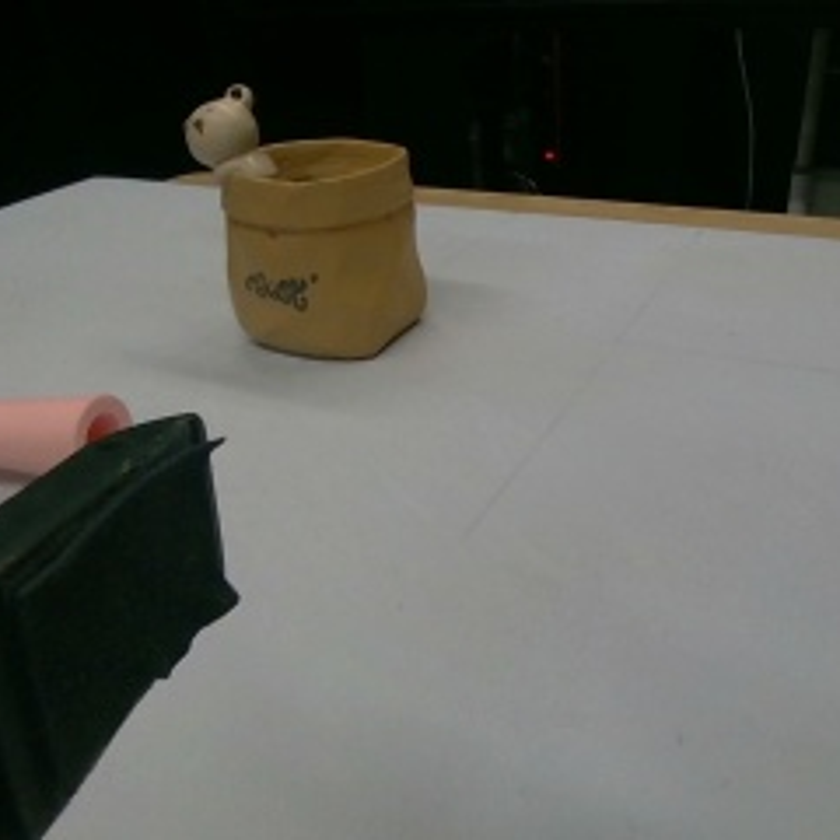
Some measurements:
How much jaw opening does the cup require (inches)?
Roughly 3 inches
